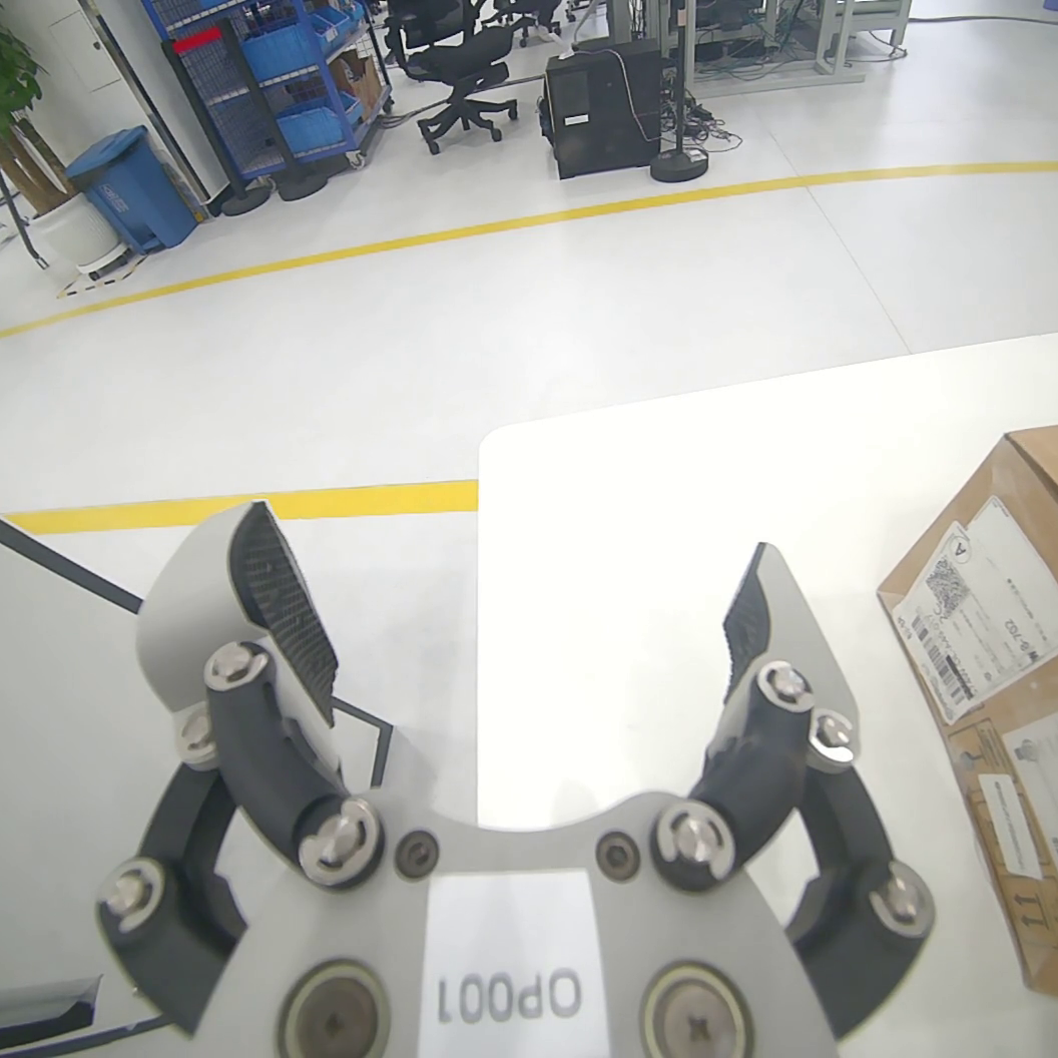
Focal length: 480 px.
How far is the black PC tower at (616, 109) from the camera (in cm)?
208.0
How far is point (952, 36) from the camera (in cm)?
258.8
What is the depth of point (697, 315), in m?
1.510
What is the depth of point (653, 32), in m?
2.107
